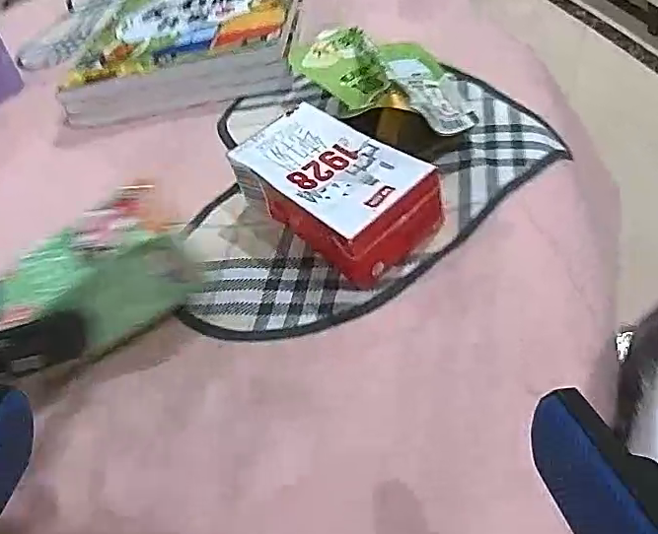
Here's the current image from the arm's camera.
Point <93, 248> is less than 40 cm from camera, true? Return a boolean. true
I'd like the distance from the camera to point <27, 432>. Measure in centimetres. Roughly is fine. About 10 cm from the camera.
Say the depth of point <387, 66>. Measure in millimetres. Maybe 272 mm.
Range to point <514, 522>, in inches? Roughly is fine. About 6 in.
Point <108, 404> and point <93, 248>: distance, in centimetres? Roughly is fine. About 6 cm.
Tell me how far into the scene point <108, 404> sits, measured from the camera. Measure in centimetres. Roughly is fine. About 23 cm from the camera.
